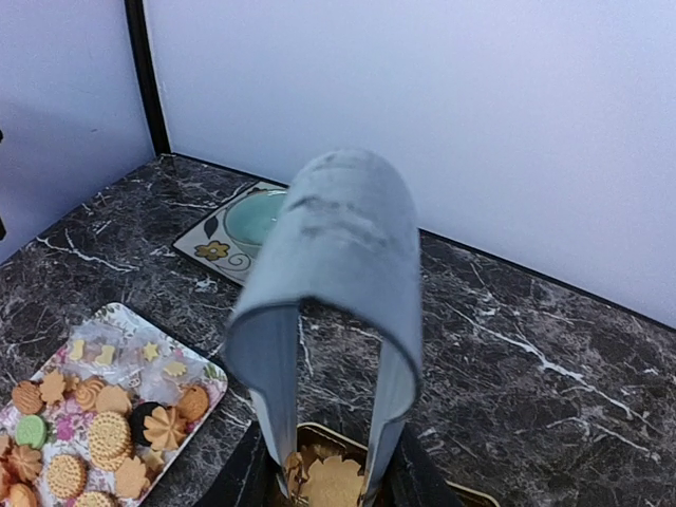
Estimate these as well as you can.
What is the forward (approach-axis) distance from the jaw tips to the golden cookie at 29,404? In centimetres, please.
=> Roughly 12.1 centimetres.
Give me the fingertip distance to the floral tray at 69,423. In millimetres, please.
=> Roughly 361 millimetres.
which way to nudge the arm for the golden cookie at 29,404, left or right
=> Left.
